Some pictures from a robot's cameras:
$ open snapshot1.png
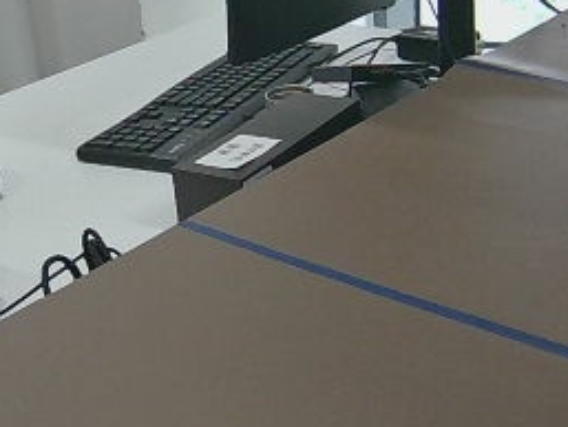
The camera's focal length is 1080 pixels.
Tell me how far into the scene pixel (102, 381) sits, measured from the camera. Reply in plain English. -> Depth: 63.2 cm.
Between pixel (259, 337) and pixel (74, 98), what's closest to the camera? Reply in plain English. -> pixel (259, 337)
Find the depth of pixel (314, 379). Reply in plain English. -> It's 61.1 cm away.
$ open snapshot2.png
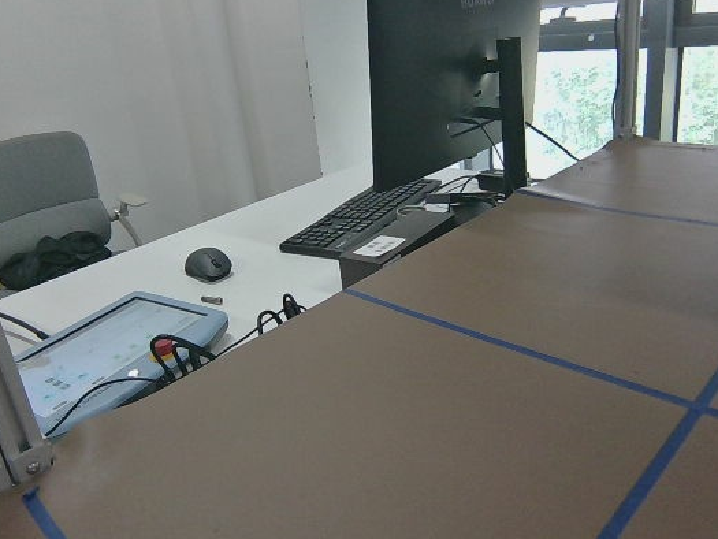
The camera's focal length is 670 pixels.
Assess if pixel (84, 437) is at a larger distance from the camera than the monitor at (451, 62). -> Nope.
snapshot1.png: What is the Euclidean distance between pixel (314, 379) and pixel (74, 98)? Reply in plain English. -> They're about 88.1 cm apart.
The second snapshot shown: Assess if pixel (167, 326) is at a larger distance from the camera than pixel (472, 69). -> Nope.
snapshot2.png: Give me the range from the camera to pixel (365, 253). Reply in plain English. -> Its depth is about 98.4 cm.
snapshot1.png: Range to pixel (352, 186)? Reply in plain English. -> Roughly 85.0 cm from the viewpoint.
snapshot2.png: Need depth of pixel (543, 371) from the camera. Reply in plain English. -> It's about 60.0 cm away.
